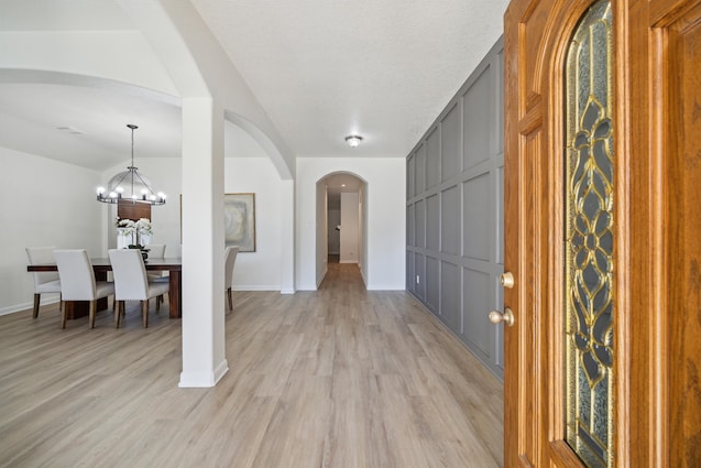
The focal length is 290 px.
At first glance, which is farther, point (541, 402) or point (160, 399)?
point (160, 399)

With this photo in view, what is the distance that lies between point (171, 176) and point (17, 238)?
2322 millimetres

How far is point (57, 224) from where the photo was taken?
486cm

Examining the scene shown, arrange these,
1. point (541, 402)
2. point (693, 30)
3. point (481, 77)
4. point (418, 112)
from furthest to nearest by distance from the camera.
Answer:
point (418, 112)
point (481, 77)
point (541, 402)
point (693, 30)

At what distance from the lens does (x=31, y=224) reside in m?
4.46

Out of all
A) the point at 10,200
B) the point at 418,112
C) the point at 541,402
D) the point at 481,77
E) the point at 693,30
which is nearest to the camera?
the point at 693,30

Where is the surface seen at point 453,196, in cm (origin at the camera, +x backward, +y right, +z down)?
(-307, 108, -39)

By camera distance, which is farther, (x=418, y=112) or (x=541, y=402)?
(x=418, y=112)

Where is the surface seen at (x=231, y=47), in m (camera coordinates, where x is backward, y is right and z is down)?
(-2.27, -0.92, -1.43)

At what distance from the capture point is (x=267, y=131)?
353 cm

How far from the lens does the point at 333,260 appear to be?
1134 centimetres

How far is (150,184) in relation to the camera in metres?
4.97

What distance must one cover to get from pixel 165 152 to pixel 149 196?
139cm

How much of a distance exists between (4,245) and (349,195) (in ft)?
26.3

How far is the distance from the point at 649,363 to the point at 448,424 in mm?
1422

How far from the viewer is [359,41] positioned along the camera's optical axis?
86.7 inches

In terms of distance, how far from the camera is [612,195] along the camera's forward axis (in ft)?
2.15

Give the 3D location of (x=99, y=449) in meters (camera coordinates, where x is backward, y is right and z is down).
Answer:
(-1.51, -1.29, 1.11)

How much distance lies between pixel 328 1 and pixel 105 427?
2842mm

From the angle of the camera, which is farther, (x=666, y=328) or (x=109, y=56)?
(x=109, y=56)

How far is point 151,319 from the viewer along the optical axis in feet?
12.4

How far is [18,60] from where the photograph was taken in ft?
6.78

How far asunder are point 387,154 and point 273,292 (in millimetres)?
3316
